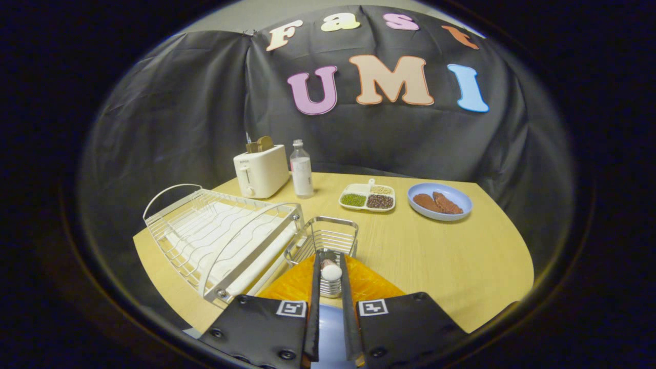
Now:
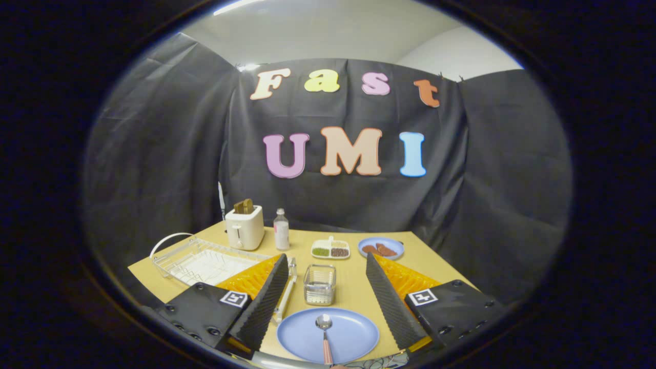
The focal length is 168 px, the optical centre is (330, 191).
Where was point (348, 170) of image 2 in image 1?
[392, 98]
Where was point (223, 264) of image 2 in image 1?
[222, 218]
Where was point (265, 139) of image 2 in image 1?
[289, 80]
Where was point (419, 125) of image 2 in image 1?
[466, 60]
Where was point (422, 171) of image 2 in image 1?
[484, 107]
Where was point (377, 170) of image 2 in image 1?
[429, 100]
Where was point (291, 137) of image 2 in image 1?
[316, 72]
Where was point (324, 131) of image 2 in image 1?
[353, 59]
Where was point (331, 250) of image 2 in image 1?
[369, 198]
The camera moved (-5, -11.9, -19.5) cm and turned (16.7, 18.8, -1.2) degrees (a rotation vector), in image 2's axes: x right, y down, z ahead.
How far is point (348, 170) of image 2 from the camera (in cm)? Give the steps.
Same point in image 1: (392, 98)
Lens distortion: too large to triangulate
Depth ≈ 95.8 cm
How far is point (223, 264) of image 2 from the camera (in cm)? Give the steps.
Same point in image 1: (222, 218)
Lens distortion: too large to triangulate
Depth ≈ 45.5 cm
